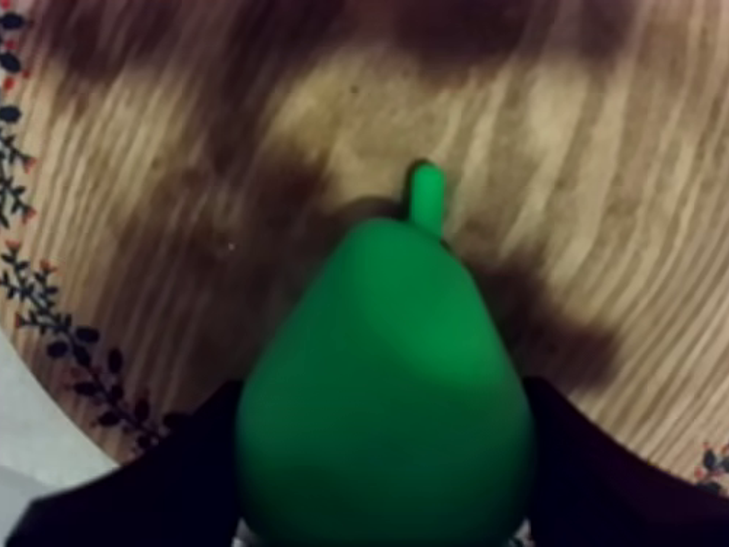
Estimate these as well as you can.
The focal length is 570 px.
Of the pear located at [386, 393] and pixel [534, 150], which is a longer way from the camera?
pixel [534, 150]
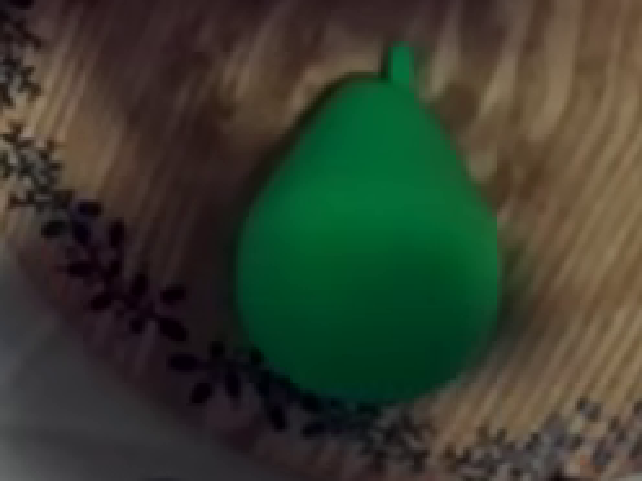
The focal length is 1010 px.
Of the pear located at [371, 254] and pixel [327, 84], which is a longer way from the camera?
pixel [327, 84]
